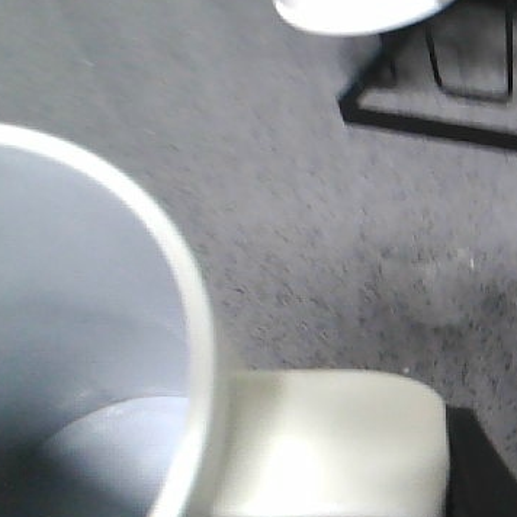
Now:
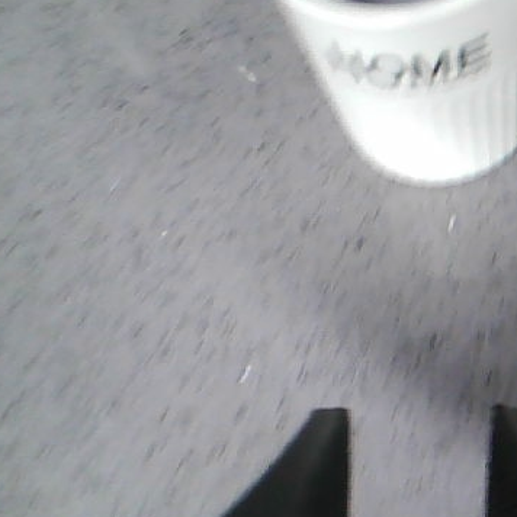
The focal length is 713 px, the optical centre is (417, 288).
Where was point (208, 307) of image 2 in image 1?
out of view
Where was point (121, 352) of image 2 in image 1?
out of view
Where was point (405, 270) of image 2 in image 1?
out of view
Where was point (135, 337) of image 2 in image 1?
out of view
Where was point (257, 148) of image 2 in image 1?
out of view
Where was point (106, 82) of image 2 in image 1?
out of view
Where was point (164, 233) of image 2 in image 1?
out of view
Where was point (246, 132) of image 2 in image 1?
out of view
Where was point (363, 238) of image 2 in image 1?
out of view
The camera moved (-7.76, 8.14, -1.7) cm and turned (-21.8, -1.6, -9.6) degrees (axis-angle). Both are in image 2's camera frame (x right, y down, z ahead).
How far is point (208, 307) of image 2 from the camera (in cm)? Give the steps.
Match in image 1: out of view, so can't triangulate
Depth by eye ≈ 27.5 cm
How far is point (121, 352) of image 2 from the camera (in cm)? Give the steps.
Match in image 1: out of view, so can't triangulate
Depth by eye ≈ 27.4 cm
